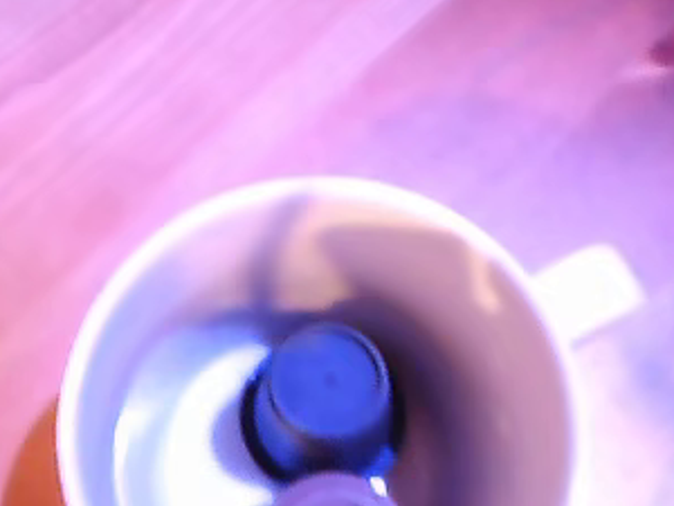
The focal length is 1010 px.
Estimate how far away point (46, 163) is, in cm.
24.9
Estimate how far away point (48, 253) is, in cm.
24.4
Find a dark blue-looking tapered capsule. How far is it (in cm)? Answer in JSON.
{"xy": [324, 390], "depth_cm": 19.4}
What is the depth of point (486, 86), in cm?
26.3
